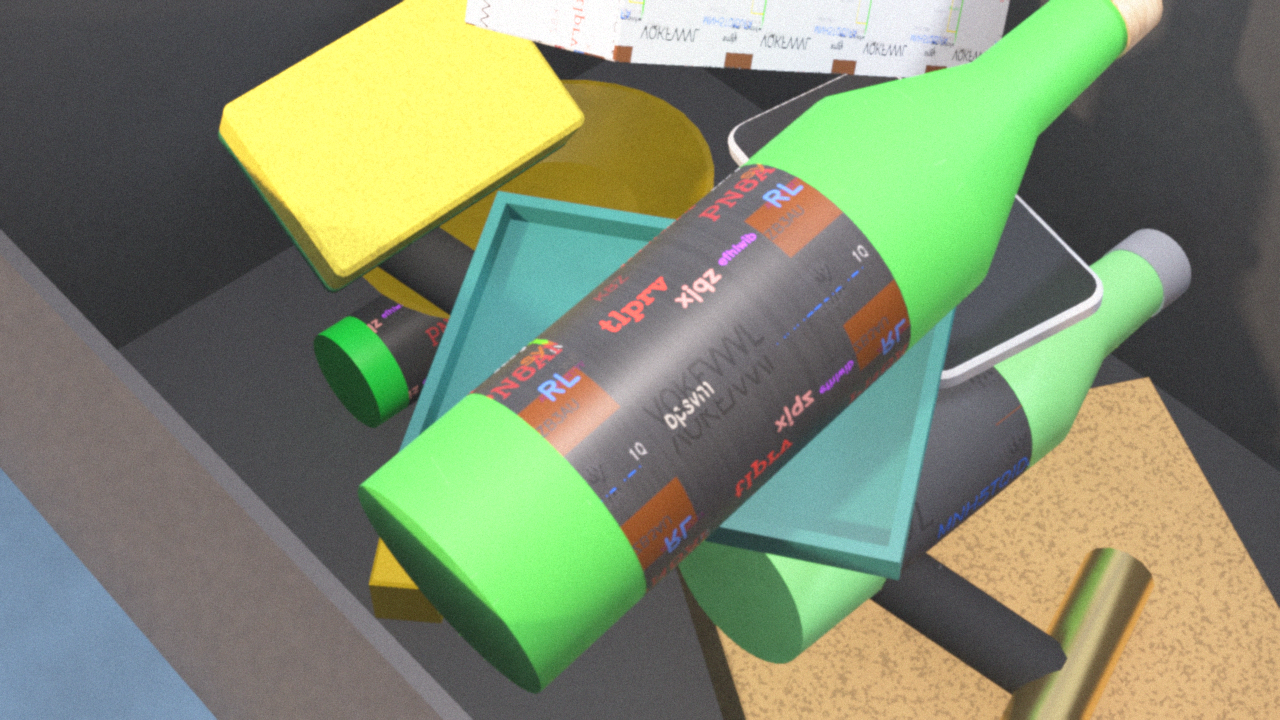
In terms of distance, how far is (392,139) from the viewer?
23.96 inches

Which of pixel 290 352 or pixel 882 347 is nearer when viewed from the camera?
pixel 882 347

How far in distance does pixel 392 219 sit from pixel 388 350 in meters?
0.129

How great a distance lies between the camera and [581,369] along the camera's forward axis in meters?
0.478

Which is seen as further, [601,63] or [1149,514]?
[601,63]

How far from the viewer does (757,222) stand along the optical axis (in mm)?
500

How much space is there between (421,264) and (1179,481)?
30.5 centimetres

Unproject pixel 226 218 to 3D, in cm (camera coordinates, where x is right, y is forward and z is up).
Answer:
(-18.3, 77.7, 6.3)

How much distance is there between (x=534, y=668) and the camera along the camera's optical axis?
18.34 inches

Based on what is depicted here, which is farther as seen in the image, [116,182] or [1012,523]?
[116,182]

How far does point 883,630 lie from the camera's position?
0.640m

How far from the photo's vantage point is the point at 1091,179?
73.3 cm

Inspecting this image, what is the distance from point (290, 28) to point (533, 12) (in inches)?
8.67

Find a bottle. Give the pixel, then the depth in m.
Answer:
(725, 346), 0.483 m

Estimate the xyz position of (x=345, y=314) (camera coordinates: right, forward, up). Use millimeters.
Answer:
(-133, 792, 21)

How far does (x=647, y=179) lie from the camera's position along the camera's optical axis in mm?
759

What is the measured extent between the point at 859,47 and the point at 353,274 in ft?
0.638

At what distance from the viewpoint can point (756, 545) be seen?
54.0 cm
